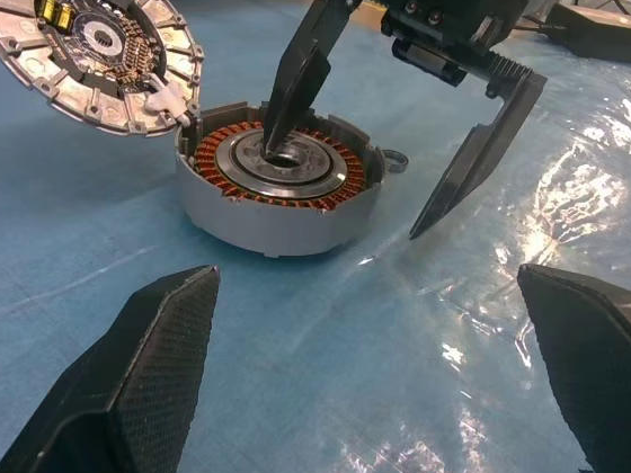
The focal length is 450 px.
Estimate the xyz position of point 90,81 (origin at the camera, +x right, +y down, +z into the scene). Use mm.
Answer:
(-87, -60, 171)

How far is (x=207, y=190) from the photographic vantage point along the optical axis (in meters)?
0.171

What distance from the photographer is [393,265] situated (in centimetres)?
19.7

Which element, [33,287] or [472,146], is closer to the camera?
[33,287]

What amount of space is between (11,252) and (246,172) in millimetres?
94

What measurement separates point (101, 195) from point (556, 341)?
0.188 meters

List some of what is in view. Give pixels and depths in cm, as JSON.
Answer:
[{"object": "lid", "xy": [82, 45], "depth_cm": 17.5}, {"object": "motor housing", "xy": [252, 215], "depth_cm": 16.7}]

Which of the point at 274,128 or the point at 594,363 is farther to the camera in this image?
the point at 274,128

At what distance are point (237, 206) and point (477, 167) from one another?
0.313 ft

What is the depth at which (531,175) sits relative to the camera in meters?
0.288

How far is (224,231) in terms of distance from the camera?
6.91 inches

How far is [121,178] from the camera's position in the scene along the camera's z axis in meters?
0.213

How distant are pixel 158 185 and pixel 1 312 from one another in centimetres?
9.0

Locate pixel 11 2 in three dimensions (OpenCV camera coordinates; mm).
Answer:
(-107, -82, 155)

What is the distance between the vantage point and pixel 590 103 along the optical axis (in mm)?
429

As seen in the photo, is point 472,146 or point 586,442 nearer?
point 586,442

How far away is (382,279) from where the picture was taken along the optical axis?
189 mm

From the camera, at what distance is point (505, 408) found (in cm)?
14.6
